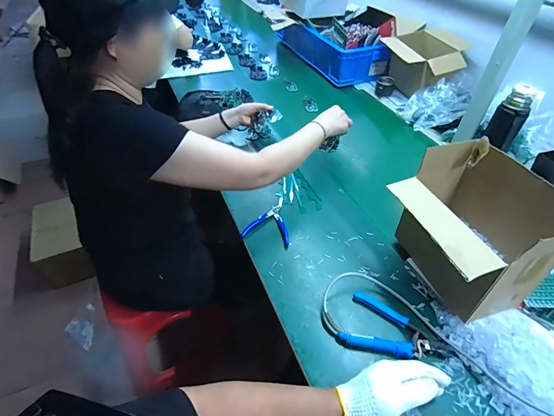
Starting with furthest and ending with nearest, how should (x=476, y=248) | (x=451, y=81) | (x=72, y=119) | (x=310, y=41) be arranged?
(x=310, y=41), (x=451, y=81), (x=72, y=119), (x=476, y=248)

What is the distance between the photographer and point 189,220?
843 millimetres

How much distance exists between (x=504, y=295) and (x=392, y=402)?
0.274m

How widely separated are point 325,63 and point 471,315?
110.1 cm

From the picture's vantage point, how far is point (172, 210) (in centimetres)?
81.2

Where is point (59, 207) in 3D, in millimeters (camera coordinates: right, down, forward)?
(-923, -2, 1387)

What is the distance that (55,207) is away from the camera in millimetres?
1385

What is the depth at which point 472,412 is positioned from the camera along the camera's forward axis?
0.501m

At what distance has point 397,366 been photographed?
471 millimetres

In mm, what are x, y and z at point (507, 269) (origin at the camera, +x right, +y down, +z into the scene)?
(336, 90, 473)

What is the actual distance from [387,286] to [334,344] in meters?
0.165

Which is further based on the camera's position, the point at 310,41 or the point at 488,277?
the point at 310,41

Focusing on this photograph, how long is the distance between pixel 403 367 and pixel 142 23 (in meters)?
0.739

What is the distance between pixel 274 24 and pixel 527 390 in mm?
1432

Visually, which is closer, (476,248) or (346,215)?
(476,248)

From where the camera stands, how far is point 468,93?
1053 millimetres

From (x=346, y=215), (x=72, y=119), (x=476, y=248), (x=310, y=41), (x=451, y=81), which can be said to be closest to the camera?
(x=476, y=248)

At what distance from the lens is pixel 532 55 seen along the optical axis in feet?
3.090

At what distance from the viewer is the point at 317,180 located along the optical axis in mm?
889

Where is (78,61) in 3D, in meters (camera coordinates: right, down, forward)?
(-0.351, -0.259, 0.578)

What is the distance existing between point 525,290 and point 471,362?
0.154 m

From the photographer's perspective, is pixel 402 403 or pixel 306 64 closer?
pixel 402 403

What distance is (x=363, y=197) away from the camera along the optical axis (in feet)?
2.807
